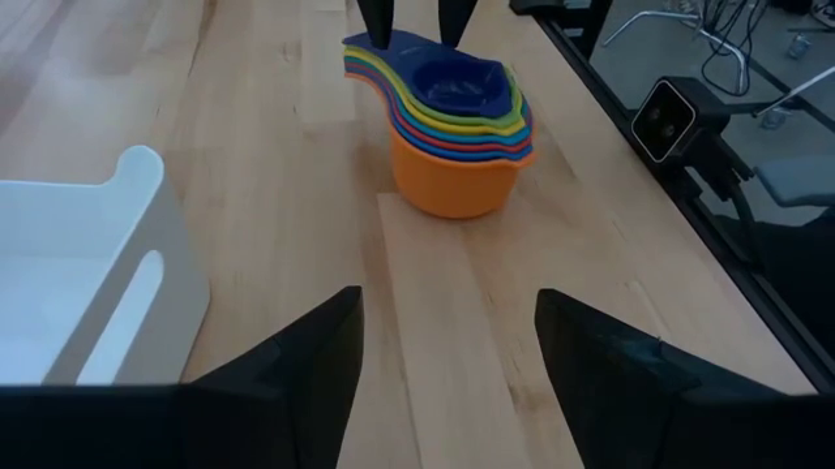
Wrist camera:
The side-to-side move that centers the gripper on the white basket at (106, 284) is 108 millimetres left.
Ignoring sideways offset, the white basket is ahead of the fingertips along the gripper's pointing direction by 20 millimetres.
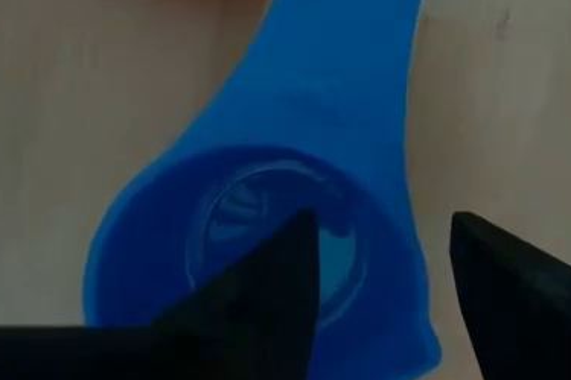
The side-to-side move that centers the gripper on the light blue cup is 55 millimetres left.
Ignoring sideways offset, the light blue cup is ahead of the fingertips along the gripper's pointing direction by 11 millimetres.
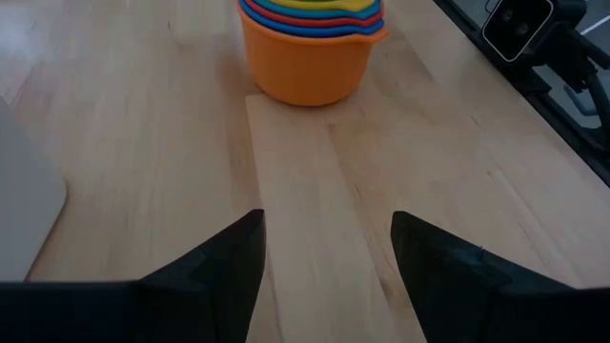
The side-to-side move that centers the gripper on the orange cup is 10 millimetres left.
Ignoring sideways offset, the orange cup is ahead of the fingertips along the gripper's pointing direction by 80 millimetres.
